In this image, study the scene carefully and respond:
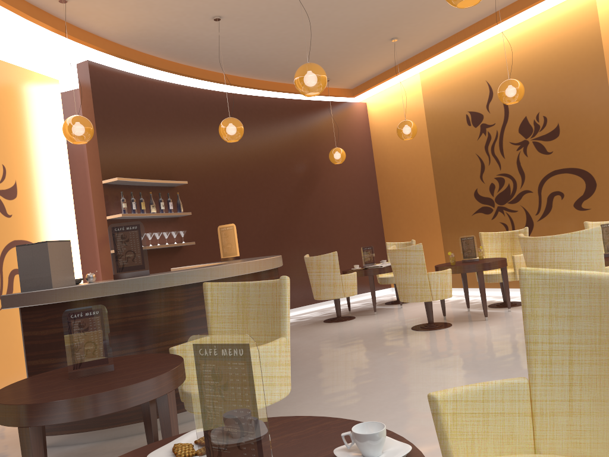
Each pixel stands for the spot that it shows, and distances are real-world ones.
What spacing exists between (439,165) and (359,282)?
8.66 ft

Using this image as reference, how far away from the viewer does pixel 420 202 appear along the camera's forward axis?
9465 millimetres

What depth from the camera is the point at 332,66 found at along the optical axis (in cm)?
867

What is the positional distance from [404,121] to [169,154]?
3.44 m

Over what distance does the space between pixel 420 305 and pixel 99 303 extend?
5.56 meters

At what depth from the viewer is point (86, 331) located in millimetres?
2604

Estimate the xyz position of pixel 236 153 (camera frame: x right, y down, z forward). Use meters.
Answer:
(-1.11, -1.22, 8.62)

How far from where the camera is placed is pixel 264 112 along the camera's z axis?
9.12 metres

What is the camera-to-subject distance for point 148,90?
7440 mm

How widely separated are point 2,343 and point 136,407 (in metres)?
2.94

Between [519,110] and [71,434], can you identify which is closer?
[71,434]

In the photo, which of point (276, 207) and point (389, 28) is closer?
point (389, 28)

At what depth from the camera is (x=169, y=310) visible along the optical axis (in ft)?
12.6

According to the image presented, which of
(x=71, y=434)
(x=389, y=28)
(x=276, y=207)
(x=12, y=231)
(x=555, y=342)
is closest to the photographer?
(x=555, y=342)

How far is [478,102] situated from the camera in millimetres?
8191

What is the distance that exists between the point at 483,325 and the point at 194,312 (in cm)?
352

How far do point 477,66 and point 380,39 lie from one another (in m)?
1.64

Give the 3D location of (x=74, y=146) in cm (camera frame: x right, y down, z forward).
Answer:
(-329, -117, 756)

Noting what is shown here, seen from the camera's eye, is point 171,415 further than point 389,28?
No

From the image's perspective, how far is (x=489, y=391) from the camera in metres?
1.64

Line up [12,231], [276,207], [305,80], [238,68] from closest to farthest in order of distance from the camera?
[305,80], [12,231], [238,68], [276,207]

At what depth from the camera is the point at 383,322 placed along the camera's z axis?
23.2 feet

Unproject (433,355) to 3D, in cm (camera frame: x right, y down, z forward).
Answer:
(120, 118, 489)
